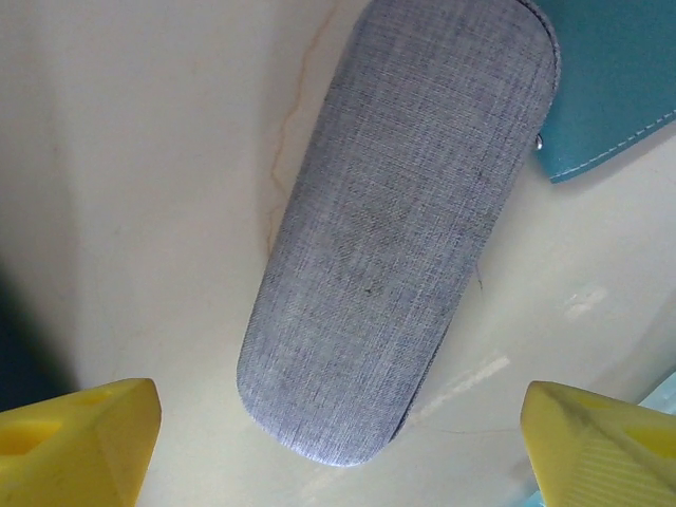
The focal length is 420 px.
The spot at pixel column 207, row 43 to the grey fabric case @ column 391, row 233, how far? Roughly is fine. 10cm
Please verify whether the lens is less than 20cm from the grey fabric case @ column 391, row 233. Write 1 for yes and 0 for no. 1
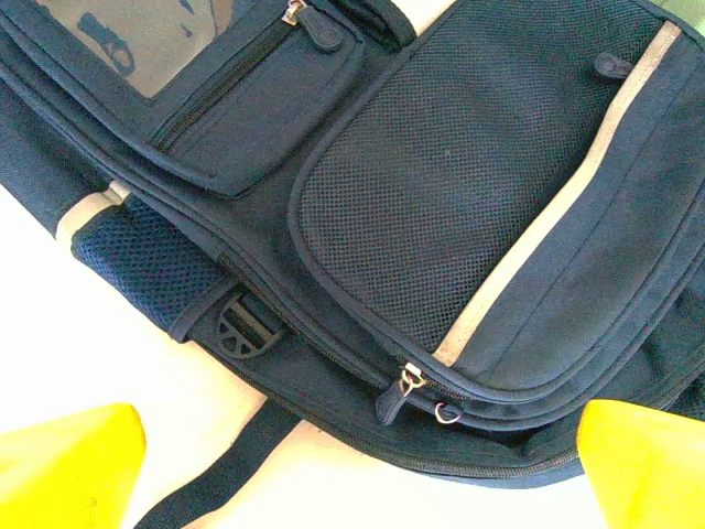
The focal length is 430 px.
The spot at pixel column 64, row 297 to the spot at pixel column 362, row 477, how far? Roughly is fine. 20cm
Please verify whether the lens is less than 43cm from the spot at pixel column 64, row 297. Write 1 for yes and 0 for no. 1
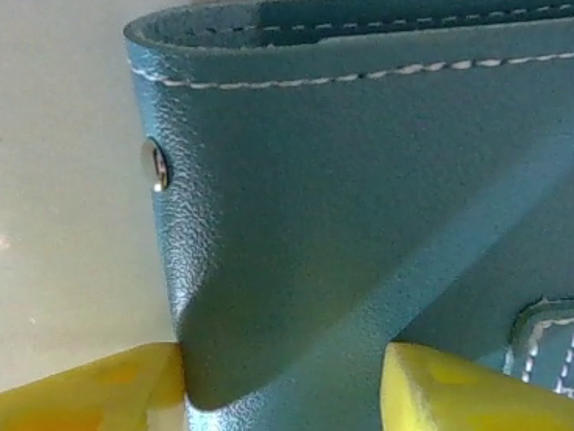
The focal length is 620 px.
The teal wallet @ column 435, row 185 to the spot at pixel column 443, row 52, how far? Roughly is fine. 2cm
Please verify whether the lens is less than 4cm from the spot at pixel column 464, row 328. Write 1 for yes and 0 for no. 0
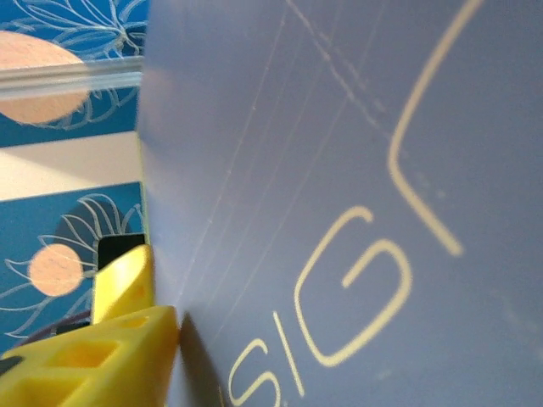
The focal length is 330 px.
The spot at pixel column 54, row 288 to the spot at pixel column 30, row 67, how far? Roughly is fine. 44cm
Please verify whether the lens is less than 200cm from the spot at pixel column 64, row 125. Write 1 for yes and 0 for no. 1
